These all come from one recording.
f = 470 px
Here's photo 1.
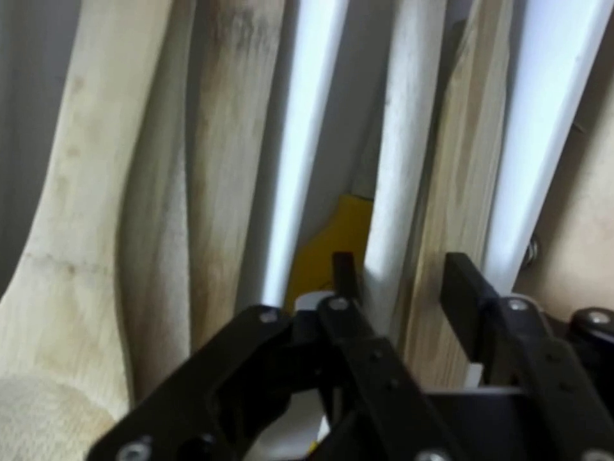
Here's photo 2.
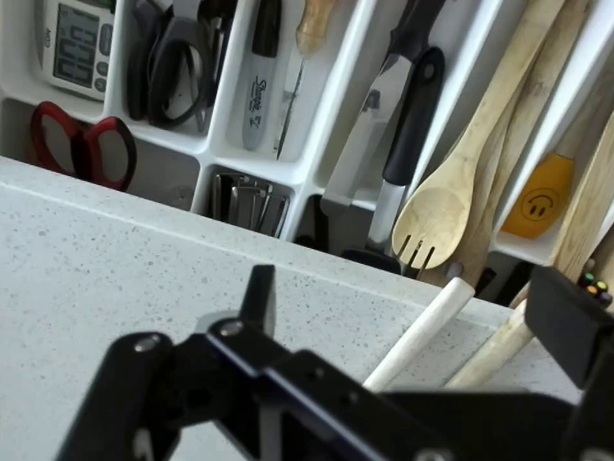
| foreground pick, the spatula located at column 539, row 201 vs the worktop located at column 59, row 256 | The worktop. |
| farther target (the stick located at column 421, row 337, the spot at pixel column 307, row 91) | The spot at pixel column 307, row 91. |
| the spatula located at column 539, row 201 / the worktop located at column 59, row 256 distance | 428 millimeters. |
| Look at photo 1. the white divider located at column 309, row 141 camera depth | 165 millimeters. |
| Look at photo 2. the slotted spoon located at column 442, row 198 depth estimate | 429 millimeters. |
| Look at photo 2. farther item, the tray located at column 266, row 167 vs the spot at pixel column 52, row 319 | The tray located at column 266, row 167. |
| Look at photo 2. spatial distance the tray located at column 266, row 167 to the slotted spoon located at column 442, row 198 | 167 millimeters. |
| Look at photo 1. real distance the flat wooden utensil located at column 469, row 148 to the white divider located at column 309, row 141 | 55 millimeters. |
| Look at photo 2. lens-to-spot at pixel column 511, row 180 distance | 443 millimeters. |
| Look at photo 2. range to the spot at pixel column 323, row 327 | 370 millimeters. |
